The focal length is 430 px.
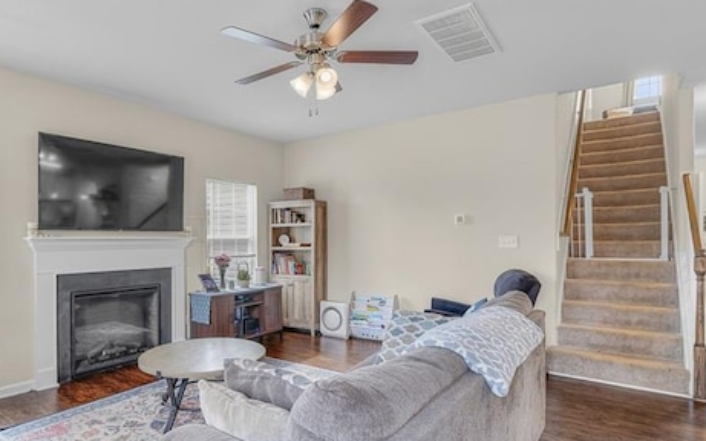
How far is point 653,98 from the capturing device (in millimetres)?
8625

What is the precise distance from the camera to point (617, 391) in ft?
12.4

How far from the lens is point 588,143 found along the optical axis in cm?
707

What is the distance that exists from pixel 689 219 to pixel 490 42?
241 centimetres

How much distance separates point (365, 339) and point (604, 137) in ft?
16.0

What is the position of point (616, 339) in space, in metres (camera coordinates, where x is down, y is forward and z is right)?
(1.10, 4.18, 2.38)

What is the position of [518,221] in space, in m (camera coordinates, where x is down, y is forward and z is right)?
(0.02, 4.68, 1.68)

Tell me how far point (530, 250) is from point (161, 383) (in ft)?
12.4

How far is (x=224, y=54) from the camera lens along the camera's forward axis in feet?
10.7

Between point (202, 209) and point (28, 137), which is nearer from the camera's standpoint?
point (28, 137)

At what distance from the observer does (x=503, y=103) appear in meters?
4.77

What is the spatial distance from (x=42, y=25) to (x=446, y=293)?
4.41 meters

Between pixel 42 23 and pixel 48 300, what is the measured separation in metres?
2.24

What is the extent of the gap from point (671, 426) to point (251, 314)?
3.89 metres

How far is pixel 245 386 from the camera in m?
1.49

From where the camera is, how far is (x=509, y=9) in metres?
2.85

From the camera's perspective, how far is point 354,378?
1.14 meters

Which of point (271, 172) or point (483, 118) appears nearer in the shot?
point (483, 118)

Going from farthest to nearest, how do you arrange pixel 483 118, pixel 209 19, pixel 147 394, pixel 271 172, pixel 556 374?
1. pixel 271 172
2. pixel 483 118
3. pixel 556 374
4. pixel 147 394
5. pixel 209 19

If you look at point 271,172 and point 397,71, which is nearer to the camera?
point 397,71

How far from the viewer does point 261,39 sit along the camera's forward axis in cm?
234

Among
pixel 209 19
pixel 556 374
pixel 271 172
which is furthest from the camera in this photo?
pixel 271 172

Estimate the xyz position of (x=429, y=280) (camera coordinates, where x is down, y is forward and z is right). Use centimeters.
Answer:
(72, 515, 87)
